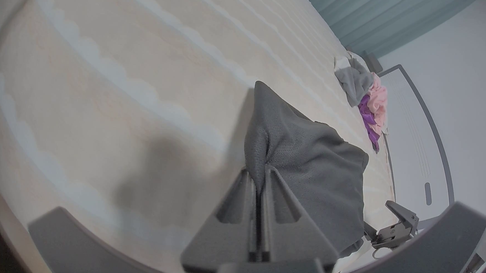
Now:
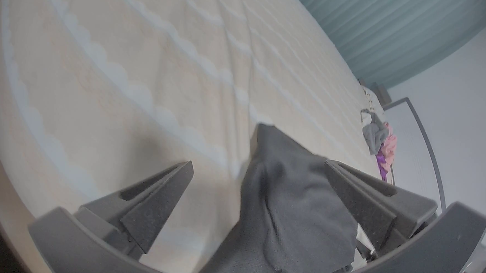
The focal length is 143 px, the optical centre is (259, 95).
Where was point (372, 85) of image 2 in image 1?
[361, 53]
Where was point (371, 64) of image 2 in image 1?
[358, 29]
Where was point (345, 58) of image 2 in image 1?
[328, 23]
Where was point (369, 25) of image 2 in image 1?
out of view
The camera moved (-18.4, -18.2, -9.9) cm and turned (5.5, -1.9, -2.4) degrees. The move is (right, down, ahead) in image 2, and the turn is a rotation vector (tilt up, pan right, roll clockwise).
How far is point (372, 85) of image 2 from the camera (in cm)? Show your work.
Same point in image 1: (361, 53)
Lens distortion: too large to triangulate
Estimated depth ~ 161.9 cm
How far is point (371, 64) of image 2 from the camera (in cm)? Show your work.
Same point in image 1: (358, 29)
Lens distortion: too large to triangulate
Estimated depth ~ 143.2 cm
